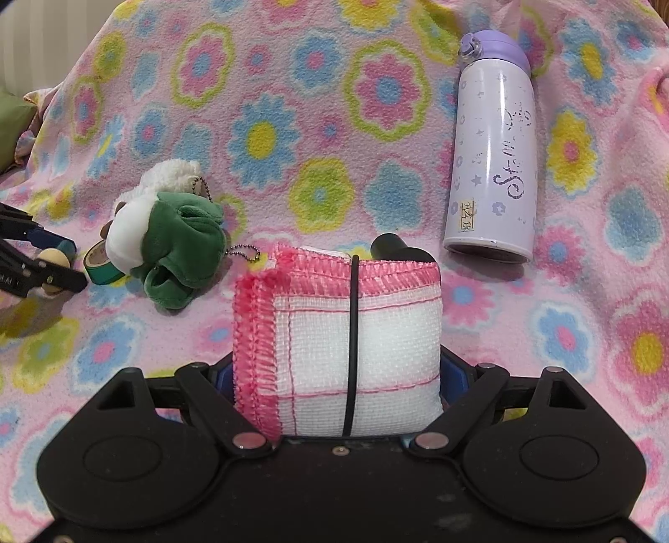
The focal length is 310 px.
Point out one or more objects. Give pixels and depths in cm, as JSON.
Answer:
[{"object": "pink-edged folded white cloth", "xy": [338, 338], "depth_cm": 9.6}]

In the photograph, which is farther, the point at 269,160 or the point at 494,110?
the point at 269,160

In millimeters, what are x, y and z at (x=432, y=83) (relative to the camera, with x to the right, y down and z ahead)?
(71, -153, 205)

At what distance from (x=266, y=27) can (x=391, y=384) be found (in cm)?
27.3

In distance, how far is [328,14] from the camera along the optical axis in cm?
18.4

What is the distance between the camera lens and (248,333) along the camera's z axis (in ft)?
0.306

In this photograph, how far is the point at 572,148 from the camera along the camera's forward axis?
0.561ft

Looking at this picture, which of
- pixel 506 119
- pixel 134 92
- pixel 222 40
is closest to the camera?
pixel 506 119

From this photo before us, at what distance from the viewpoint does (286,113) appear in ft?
0.710

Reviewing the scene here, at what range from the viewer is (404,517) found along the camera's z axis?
3.7 centimetres

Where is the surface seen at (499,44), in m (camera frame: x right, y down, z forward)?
(0.122, -0.181, 0.169)

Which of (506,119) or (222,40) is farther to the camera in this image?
(222,40)

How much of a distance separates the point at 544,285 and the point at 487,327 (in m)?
0.060

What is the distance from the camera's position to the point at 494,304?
17.1 centimetres

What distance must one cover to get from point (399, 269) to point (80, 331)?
0.686 ft

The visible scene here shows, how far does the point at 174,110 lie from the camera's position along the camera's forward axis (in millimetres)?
222

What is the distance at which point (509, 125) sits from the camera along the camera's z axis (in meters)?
0.167

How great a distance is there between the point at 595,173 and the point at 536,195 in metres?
0.059
